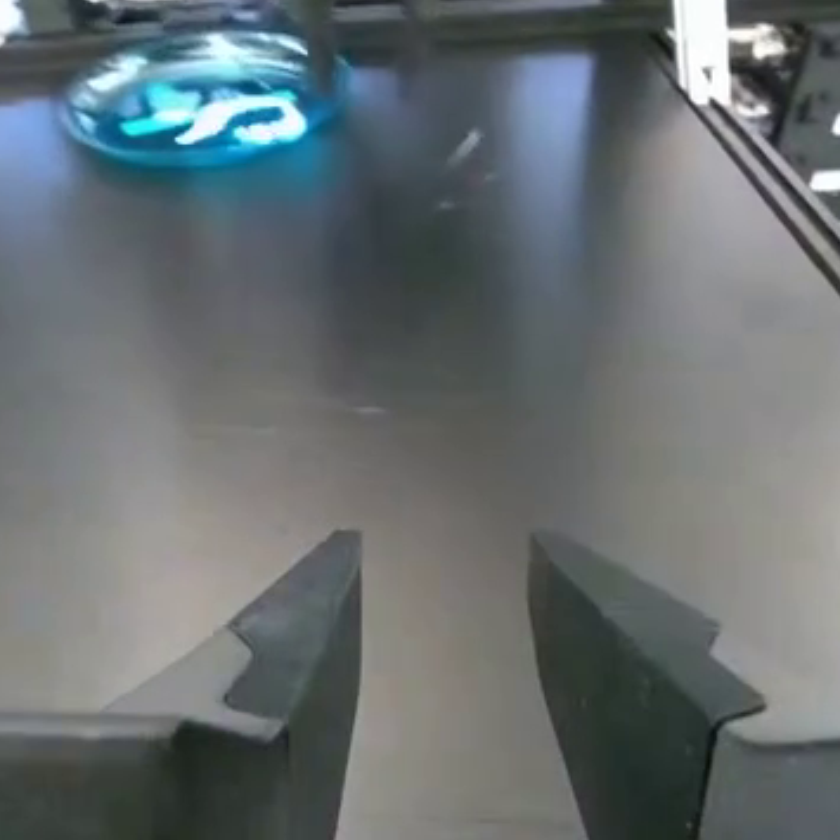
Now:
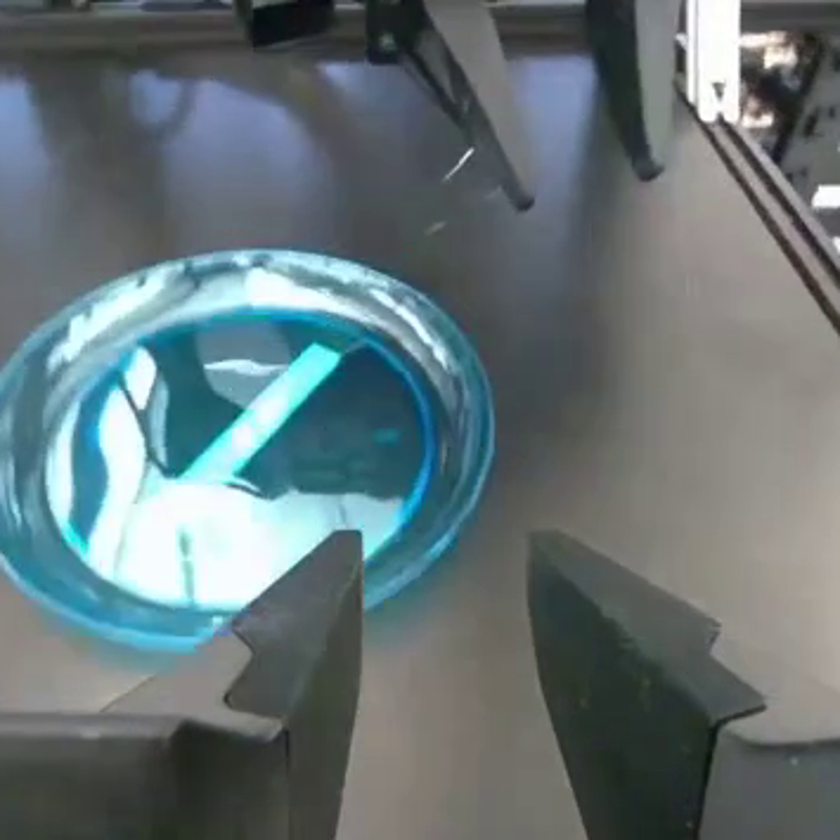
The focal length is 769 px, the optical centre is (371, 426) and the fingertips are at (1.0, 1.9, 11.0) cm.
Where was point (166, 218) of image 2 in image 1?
[189, 213]
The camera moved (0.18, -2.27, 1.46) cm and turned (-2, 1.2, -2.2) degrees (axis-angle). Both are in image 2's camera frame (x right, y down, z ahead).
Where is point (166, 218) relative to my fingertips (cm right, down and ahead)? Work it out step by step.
Same point in image 1: (189, 213)
Lens distortion: small
Without the rotation = (189, 213) rotated by (2, -1.2, 2.2) degrees = (179, 175)
Parallax in y = 175 - 218 = -43 px
Pixels from centre = 175 - 426 = -251 px
Depth = (focal length · move down - pixels from centre · move ahead) / parallax = (769 · (-2.27) - (-251) · 1.46) / (-43) = (-1745.63 - (-366.46)) / (-43) = -1379.17 / (-43) = 32.1 cm
Right of the camera = (x - centre x) · depth / focal length = (166 - 371) · 32.1 / 769 = -8.6 cm
Down from the camera = (y - centre y) · depth / focal length = (218 - 426) · 32.1 / 769 = -8.7 cm
Offset = (right, down, depth) - fingertips = (-8.6, -8.7, 32.1) - (1.0, 1.9, 11.0) = (-9.6, -10.6, 21.1) cm
Would closing now pinch that exact spot? no
